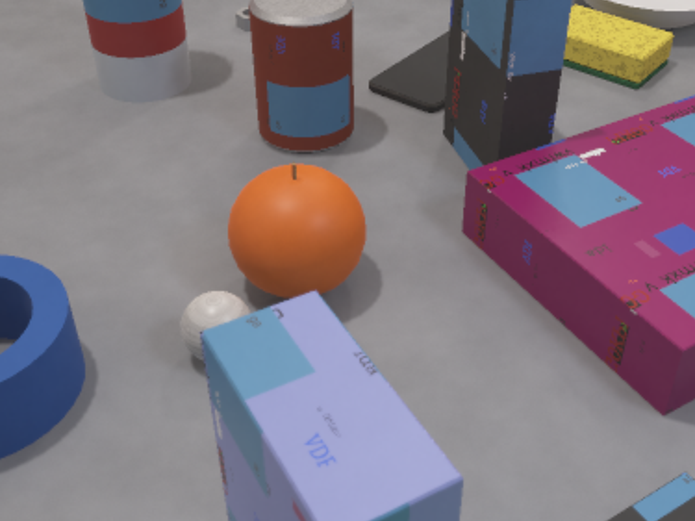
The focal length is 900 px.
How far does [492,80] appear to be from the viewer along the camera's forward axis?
0.59m

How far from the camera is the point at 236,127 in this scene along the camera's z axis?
0.72 metres

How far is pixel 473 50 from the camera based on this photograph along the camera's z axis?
61.4 centimetres

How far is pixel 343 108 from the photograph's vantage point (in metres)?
0.67

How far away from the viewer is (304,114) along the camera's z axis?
660mm

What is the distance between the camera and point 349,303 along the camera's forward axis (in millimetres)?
554

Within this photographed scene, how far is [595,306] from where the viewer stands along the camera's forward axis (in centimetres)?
49.9

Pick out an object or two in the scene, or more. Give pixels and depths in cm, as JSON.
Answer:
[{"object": "box", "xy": [505, 45], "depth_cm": 56.4}]
